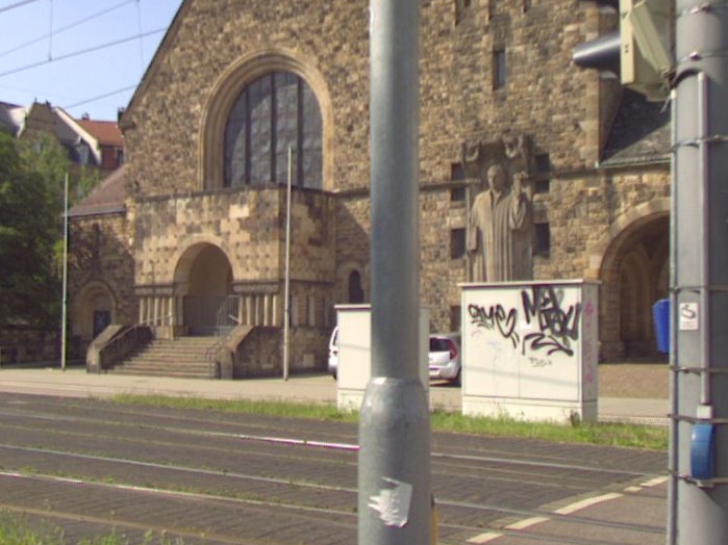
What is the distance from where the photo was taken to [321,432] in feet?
49.4

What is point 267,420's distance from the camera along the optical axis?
16.7 metres

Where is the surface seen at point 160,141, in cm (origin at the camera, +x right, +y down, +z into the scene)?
(-905, -564, 4557)

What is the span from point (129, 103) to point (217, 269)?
31.1 ft

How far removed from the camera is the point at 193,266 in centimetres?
4251

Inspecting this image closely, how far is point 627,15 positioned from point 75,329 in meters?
46.5

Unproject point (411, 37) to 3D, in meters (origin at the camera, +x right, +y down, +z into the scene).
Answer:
(0.10, -0.48, 2.24)

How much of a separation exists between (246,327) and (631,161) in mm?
14353

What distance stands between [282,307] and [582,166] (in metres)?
11.5

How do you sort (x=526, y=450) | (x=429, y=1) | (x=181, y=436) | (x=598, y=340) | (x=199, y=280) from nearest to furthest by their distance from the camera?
1. (x=429, y=1)
2. (x=526, y=450)
3. (x=181, y=436)
4. (x=598, y=340)
5. (x=199, y=280)

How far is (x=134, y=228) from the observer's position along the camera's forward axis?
41166 millimetres

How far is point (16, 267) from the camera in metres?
44.9

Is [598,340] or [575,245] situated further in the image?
[575,245]

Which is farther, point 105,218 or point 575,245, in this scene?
point 105,218

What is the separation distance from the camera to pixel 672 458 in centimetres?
1230

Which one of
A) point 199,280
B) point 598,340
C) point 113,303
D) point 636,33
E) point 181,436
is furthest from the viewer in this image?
point 113,303

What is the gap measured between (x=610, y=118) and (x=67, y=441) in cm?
2672

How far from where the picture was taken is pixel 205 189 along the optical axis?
44.3 meters

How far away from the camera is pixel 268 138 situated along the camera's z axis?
1700 inches

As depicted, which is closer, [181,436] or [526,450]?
[526,450]

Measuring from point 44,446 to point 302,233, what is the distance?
26.4 metres

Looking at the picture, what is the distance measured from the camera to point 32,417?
56.4 feet

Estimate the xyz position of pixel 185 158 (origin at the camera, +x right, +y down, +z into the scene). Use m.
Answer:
(-7.74, -4.83, 44.62)
